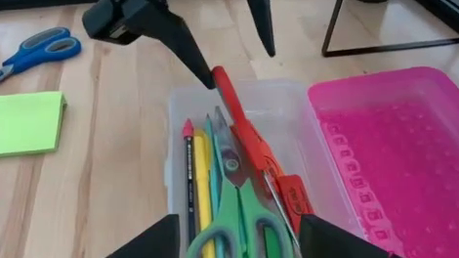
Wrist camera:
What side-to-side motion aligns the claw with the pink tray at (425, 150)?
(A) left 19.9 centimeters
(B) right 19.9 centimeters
B
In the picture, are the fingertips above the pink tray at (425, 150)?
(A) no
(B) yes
A
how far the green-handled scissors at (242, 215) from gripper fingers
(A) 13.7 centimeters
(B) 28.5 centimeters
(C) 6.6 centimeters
A
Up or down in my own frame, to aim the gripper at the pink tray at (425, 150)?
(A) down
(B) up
A
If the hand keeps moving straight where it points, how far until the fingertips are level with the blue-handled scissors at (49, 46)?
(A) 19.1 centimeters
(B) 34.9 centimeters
B
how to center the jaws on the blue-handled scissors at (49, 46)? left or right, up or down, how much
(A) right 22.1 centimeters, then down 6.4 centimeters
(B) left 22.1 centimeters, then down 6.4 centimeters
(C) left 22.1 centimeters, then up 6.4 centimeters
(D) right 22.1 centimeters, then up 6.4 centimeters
C
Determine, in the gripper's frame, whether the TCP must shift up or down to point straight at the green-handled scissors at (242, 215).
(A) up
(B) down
B
